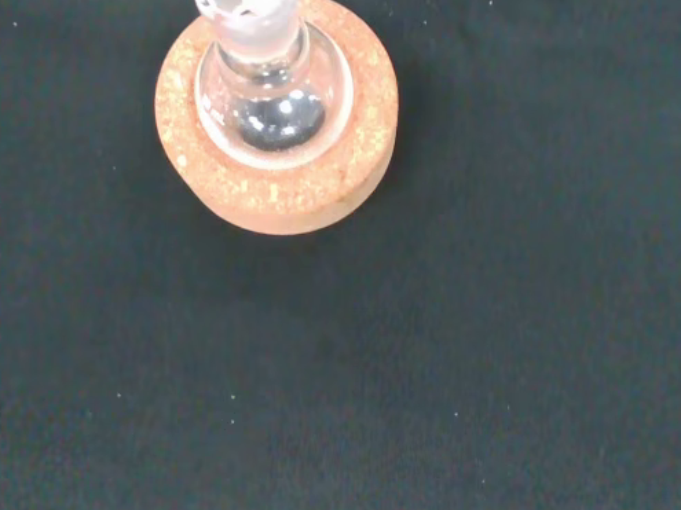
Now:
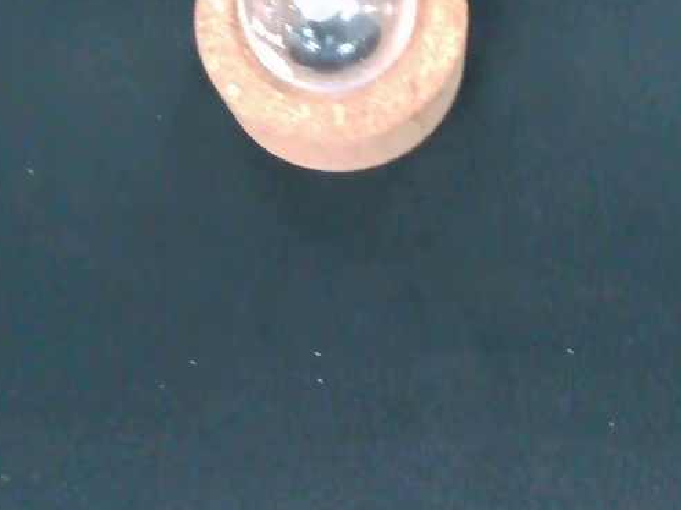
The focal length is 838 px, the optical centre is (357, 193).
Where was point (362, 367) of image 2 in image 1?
[272, 413]
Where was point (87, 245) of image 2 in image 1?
[37, 278]
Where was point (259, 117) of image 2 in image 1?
[202, 187]
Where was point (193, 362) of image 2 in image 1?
[120, 395]
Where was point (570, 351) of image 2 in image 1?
[455, 413]
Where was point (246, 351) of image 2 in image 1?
[171, 388]
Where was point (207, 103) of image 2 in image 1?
[160, 159]
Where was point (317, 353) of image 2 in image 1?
[232, 396]
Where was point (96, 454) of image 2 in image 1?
[26, 469]
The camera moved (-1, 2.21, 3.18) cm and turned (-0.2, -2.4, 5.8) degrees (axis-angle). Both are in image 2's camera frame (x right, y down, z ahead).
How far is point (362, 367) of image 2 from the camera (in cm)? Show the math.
Match in image 1: (272, 413)
Lens distortion: small
Corrected for the turn = (272, 413) rotated by (0.2, 2.4, -5.8) degrees = (330, 415)
Disparity in y = 415 - 367 = 48 px
Pixels from centre = 415 - 193 = 222 px
Depth = (focal length * move down - pixels from centre * move ahead) / disparity = (838 * 2.21 - 222 * 3.18) / 48 = (1851.98 - 705.96) / 48 = 1146.02 / 48 = 23.9 cm
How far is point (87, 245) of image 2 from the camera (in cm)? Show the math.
Match in image 1: (37, 278)
Lens distortion: small
Corrected for the turn = (37, 278) rotated by (0.2, 2.4, -5.8) degrees = (87, 303)
Disparity in y = 303 - 245 = 58 px
Pixels from centre = 303 - 193 = 110 px
Depth = (focal length * move down - pixels from centre * move ahead) / disparity = (838 * 2.21 - 110 * 3.18) / 58 = (1851.98 - 349.8) / 58 = 1502.18 / 58 = 25.9 cm
